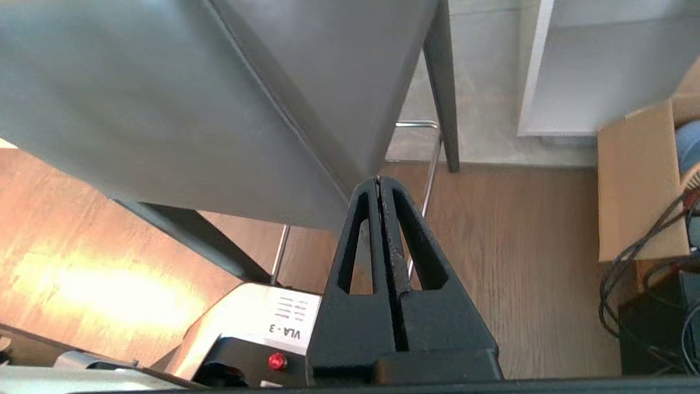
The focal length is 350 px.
How far off is the point at 108,345 from the point at 420,187? (in centimetres) Answer: 100.9
Find the distance between the point at 149,254 and the camera. (in centimetres) Answer: 112.6
Tell me the distance from the viewpoint to the point at 420,187. (in centimetres) Answer: 95.3
Estimate depth: the point at 108,345. (in centimetres) Answer: 101.6
What's the camera's distance to the point at 112,312? (in centimetres) Answer: 106.1
